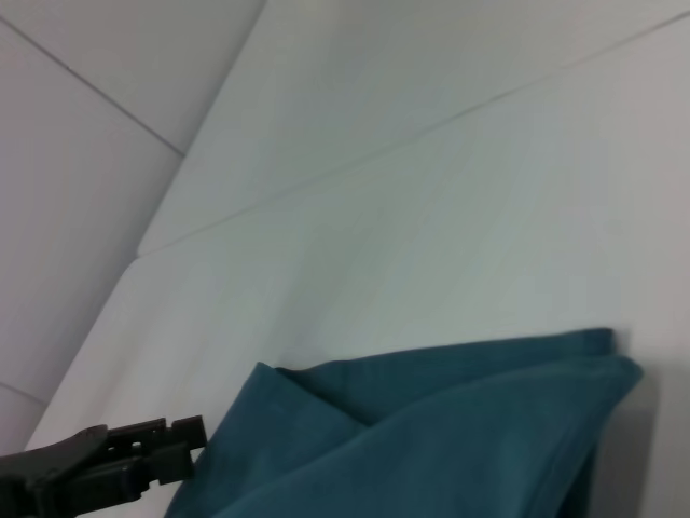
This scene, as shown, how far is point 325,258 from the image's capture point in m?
0.49

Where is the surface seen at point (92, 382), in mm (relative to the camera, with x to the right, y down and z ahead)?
(-282, 130, 716)

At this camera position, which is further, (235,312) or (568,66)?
(235,312)

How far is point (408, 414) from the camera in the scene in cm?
30.9

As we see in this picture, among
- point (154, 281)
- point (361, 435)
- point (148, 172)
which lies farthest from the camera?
point (148, 172)

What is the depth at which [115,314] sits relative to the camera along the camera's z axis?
31.01 inches

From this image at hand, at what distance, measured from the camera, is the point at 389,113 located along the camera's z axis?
1.807 ft

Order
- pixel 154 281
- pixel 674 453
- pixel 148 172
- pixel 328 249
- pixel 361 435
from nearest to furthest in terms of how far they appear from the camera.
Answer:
pixel 674 453 → pixel 361 435 → pixel 328 249 → pixel 154 281 → pixel 148 172

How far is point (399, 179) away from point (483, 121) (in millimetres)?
74

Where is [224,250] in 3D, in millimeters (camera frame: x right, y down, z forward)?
(-126, -12, 649)

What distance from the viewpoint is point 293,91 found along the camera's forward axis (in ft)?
2.52

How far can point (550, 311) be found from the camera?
306 millimetres

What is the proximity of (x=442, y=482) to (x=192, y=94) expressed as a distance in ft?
2.81

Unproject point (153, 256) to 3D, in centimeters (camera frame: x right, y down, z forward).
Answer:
(-24.4, -0.8, 81.0)

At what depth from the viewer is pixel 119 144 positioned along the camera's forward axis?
925 millimetres

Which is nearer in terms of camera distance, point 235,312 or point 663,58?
point 663,58

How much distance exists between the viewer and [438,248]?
1.302ft

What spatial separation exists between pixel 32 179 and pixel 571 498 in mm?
806

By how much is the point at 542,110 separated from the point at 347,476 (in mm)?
243

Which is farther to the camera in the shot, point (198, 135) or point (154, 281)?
point (198, 135)

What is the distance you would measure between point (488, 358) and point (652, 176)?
0.376 feet

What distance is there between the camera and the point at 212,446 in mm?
419

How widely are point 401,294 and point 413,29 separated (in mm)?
319
